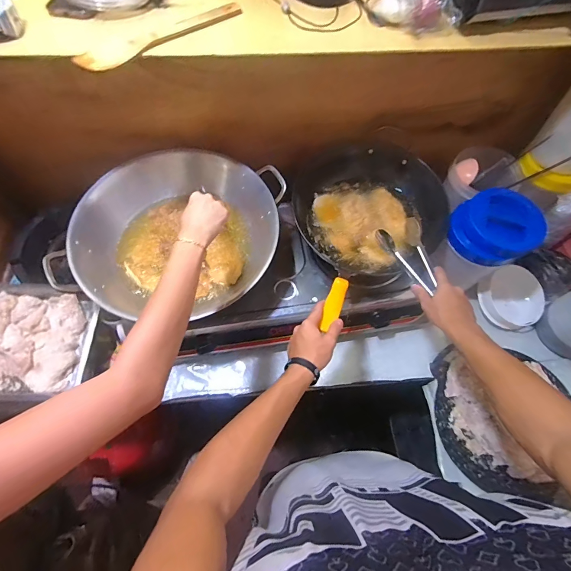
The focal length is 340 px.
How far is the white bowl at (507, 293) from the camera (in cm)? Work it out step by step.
Opposite edges: (477, 296), (545, 297)
Real size ≈ 17.2 cm
Size in pixels = √((545 - 477)² + (297 - 296)²) = 68 px
Distance from the camera = focal length · real size / size in pixels = 340 · 17.2 / 68 = 86.0 cm
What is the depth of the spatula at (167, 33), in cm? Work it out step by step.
Opposite edges: (80, 66), (239, 5)
Real size ≈ 27.3 cm
Size in pixels = √((239 - 80)² + (66 - 5)²) = 170 px
Distance from the camera = focal length · real size / size in pixels = 340 · 27.3 / 170 = 54.6 cm
